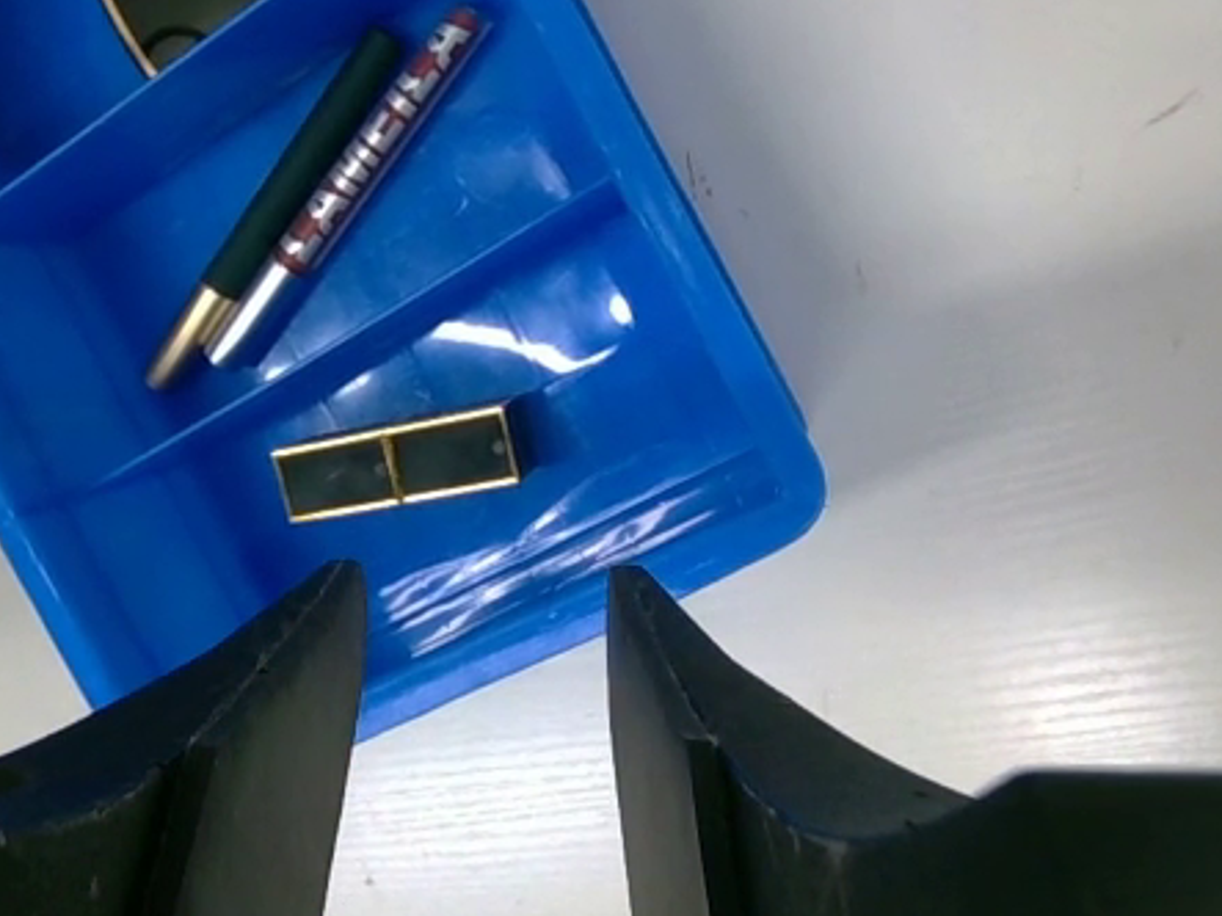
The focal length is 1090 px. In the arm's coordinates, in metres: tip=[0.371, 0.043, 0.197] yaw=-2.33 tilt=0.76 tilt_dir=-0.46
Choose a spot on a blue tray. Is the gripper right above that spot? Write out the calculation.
Blue tray: pixel (23, 194)
Going straight down, the gripper lands at: (671, 428)
Offset right in the picture ≈ -0.174 m
Offset up in the picture ≈ 0.066 m
Picture right, in the arm's axes = (cos(yaw), sin(yaw)) = (cos(-2.33), sin(-2.33)) = (-0.688, -0.725)
Picture up, in the arm's axes = (-sin(yaw), cos(yaw)) = (0.725, -0.688)
Move = offset right · picture right + offset up · picture up = -0.174 · (-0.688, -0.725) + 0.066 · (0.725, -0.688) = (0.168, 0.081) m
New position = tip + move = (0.371, 0.043) + (0.168, 0.081) = (0.539, 0.124) m
Distance to move = √(0.168² + 0.081²) = 0.187 m
Lined up (within 0.02 m)? 0.187 ≥ 0.02, so no
